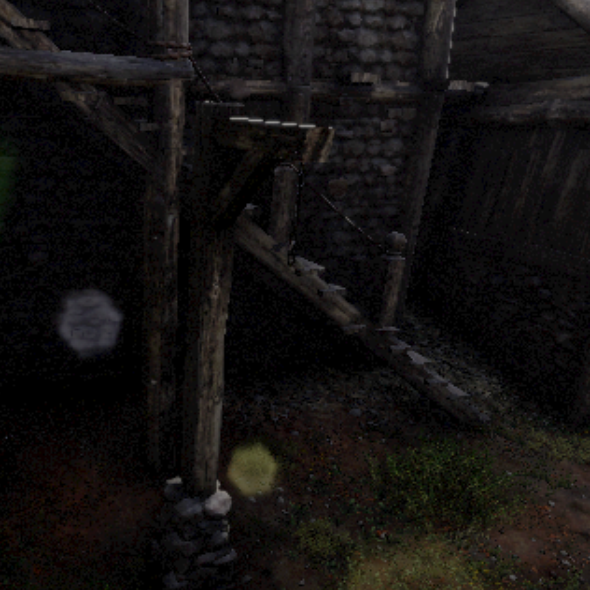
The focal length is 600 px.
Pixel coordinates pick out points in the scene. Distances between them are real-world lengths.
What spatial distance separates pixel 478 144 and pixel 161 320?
950 cm

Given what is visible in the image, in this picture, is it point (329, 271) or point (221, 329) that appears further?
point (329, 271)

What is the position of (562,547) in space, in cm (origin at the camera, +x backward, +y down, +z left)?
(-804, 333, -340)

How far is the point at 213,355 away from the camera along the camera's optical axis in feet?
17.6

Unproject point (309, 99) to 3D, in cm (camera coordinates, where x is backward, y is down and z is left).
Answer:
(-998, -284, -9)

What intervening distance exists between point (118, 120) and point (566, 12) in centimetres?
939

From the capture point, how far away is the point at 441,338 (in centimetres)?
1373

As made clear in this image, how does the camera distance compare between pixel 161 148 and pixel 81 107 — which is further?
pixel 161 148

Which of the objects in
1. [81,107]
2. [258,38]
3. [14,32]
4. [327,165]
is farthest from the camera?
[327,165]

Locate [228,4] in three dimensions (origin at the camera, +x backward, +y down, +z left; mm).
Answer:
(-9261, -3960, 1050)

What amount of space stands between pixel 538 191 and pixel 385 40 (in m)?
4.37

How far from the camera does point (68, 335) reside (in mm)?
9215

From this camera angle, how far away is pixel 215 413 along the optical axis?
18.2 feet

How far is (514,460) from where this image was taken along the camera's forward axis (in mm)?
10082

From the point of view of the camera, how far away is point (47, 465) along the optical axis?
768cm

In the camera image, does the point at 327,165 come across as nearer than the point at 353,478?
No

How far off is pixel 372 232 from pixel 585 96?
14.2 ft

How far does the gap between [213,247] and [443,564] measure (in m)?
4.88

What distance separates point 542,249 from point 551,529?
5.86 m

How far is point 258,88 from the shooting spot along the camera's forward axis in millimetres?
9629

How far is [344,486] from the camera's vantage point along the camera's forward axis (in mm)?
8616

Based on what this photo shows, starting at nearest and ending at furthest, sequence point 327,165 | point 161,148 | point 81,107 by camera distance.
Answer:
point 81,107 → point 161,148 → point 327,165

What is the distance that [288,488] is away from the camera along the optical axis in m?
8.31
